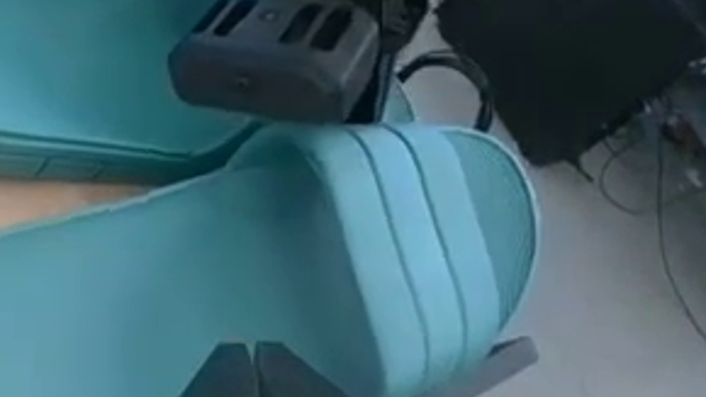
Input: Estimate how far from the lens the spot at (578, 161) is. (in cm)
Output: 258.2
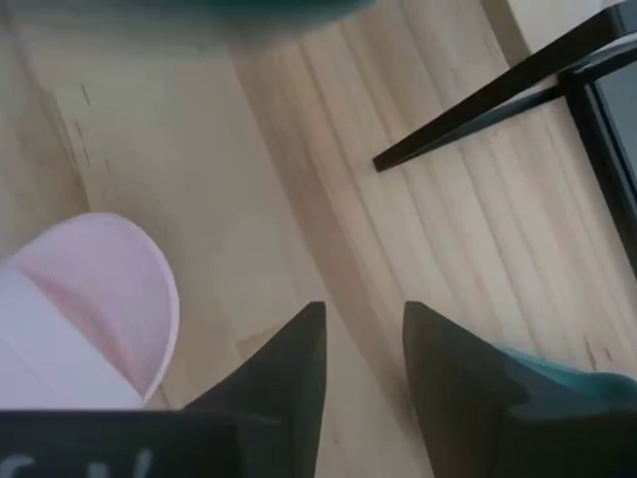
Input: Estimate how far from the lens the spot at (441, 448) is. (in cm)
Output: 8.1
